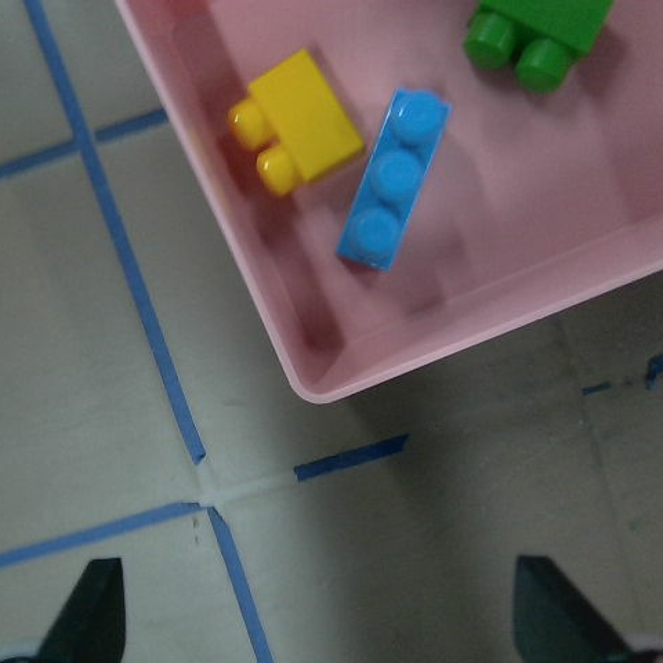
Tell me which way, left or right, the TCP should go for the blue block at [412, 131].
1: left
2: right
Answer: 2: right
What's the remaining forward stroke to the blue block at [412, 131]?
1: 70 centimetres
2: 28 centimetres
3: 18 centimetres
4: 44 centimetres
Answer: 3: 18 centimetres
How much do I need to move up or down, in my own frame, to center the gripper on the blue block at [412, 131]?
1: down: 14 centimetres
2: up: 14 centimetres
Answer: 2: up: 14 centimetres
